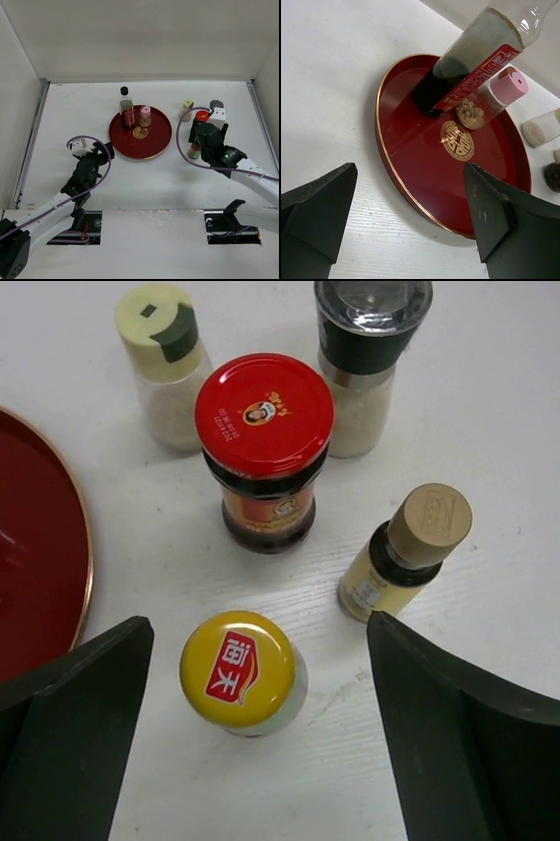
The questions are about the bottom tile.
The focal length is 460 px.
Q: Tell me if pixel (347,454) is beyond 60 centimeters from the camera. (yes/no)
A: no
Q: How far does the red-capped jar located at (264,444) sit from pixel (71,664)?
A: about 13.9 centimeters
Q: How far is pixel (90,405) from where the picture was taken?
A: about 37.1 centimeters
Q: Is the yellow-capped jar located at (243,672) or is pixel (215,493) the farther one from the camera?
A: pixel (215,493)
